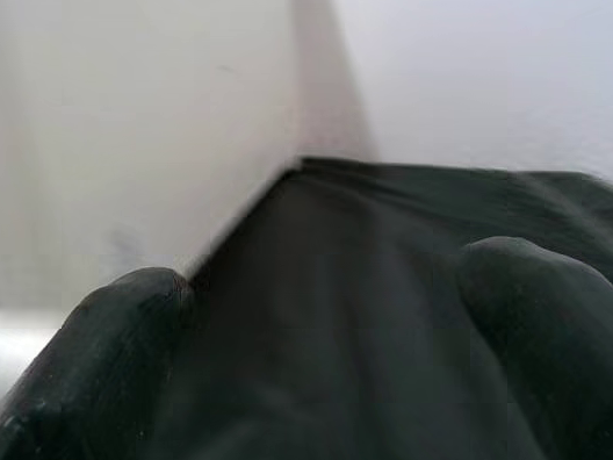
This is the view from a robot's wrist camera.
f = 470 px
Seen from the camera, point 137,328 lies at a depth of 7.4 cm.
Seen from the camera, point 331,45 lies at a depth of 59.9 cm.
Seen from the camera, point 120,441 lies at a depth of 6.6 cm.
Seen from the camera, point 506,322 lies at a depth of 8.3 cm.
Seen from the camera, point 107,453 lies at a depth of 6.3 cm.
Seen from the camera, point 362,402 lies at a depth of 19.0 cm.
